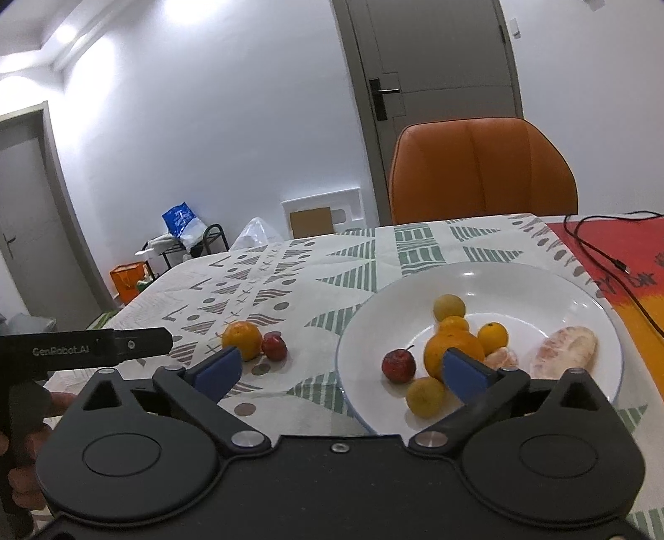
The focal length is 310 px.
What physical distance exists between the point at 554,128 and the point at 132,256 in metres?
2.983

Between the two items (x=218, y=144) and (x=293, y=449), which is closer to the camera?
(x=293, y=449)

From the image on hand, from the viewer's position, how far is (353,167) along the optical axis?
166.6cm

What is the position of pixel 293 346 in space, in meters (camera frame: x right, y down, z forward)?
(-0.037, 0.072, 0.288)

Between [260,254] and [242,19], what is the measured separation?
168.0 centimetres

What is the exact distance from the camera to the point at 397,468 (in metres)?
0.048

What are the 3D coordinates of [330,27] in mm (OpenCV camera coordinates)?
(-17, -1301, 1304)

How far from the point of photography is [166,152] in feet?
5.879

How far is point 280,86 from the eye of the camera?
150.8 cm

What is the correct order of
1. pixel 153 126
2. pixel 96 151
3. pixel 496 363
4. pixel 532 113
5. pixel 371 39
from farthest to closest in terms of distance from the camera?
pixel 96 151
pixel 153 126
pixel 371 39
pixel 532 113
pixel 496 363

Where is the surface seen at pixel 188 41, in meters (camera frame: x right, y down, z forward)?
(-0.907, -1.427, 1.414)

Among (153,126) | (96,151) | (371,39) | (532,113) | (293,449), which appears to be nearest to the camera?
(293,449)

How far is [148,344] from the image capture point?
7.34 inches

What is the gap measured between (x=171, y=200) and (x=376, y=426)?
221.6 centimetres

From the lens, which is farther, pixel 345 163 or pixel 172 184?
pixel 172 184

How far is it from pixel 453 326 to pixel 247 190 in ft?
5.914

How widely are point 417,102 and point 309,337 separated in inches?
60.88

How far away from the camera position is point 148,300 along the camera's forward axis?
1.572 ft

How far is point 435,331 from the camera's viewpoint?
256mm

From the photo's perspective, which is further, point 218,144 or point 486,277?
point 218,144

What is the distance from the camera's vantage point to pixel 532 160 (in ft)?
2.038

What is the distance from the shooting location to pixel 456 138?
2.225 feet

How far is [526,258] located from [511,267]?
0.098 metres
